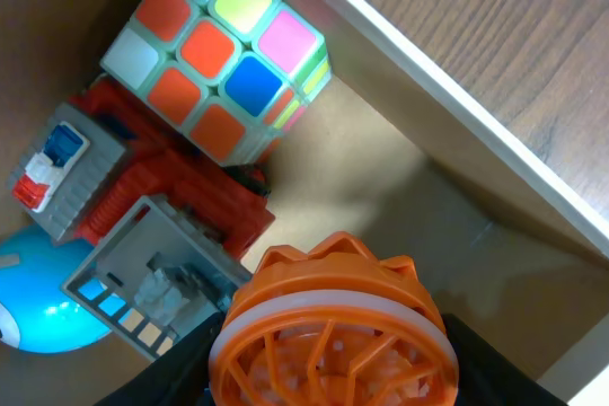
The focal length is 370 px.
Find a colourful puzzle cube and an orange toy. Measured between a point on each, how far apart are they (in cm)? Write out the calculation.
Colourful puzzle cube: pixel (219, 61), depth ≈ 12.1 cm
Orange toy: pixel (332, 338), depth ≈ 7.1 cm
Gap in the image plane ≈ 8.2 cm
Depth gap = 12.1 − 7.1 = 5.0 cm
Total distance = √(gap in the image plane² + depth gap²) = √(8.2² + 5.0²) = 9.6 cm
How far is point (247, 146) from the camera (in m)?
0.13
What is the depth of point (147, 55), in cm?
12.0
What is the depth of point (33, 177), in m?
0.11
